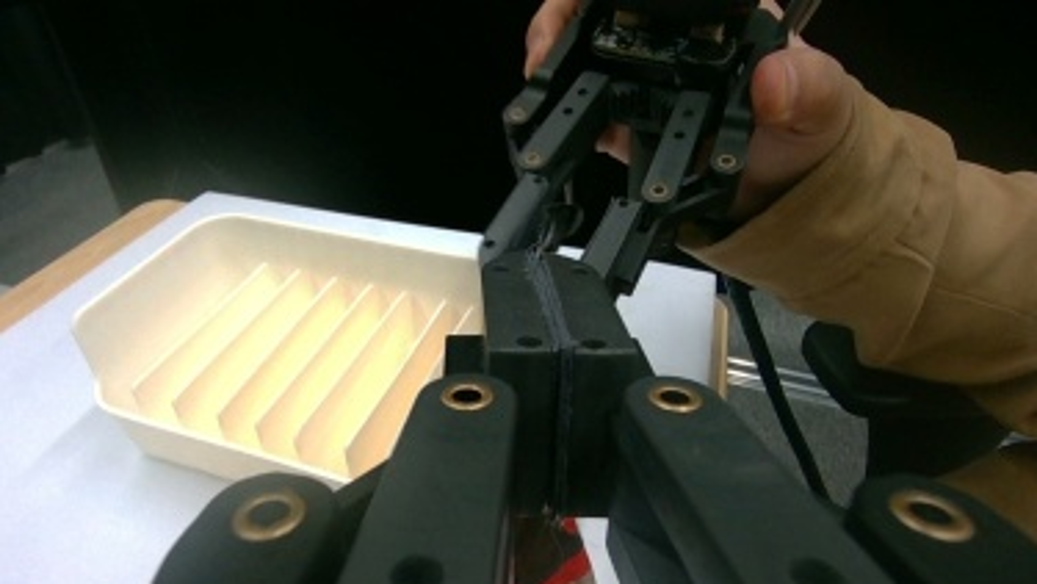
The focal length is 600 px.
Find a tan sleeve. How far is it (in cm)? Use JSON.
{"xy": [916, 247], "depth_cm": 27.0}
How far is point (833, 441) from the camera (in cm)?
119.0
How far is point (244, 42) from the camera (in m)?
1.122
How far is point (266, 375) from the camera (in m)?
0.339
